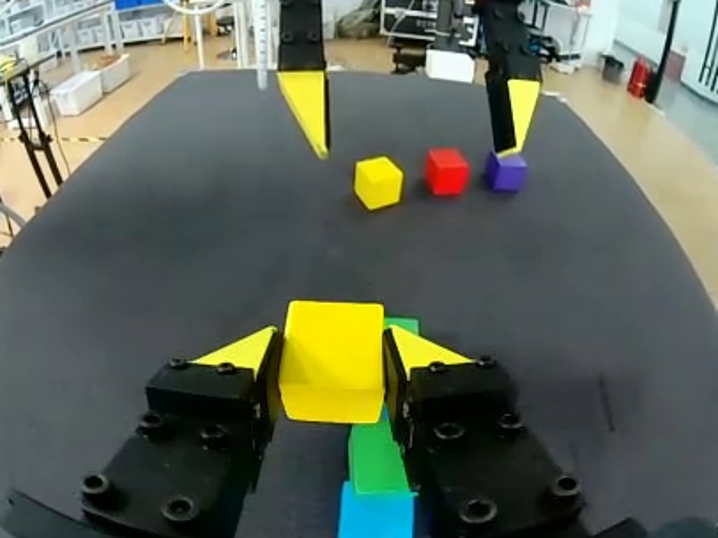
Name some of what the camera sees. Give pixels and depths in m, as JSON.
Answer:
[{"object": "yellow cube", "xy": [331, 358], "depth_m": 0.111}, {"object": "green cube", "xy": [374, 457], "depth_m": 0.128}, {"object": "blue cube", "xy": [374, 510], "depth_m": 0.135}]

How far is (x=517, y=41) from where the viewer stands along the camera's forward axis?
0.497ft

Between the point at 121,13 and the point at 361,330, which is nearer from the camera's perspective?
the point at 361,330

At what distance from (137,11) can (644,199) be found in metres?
4.955

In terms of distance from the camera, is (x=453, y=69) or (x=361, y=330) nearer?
(x=361, y=330)

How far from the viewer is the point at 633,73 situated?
3.029m

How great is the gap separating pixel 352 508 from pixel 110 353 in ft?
0.571

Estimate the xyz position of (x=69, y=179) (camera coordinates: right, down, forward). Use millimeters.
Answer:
(-321, -82, 316)

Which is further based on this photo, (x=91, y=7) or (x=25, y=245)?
(x=91, y=7)

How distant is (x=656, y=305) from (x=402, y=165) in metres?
0.285

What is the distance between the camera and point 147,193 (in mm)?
310

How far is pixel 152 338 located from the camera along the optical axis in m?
0.213

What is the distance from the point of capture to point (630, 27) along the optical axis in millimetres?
3004

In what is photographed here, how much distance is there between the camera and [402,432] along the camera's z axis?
83 mm

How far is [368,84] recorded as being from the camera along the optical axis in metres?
0.513

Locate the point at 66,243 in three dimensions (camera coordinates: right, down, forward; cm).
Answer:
(-25.6, -0.9, 25.7)

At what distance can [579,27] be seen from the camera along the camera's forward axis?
3.184 metres

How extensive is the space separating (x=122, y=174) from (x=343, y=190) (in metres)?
0.236
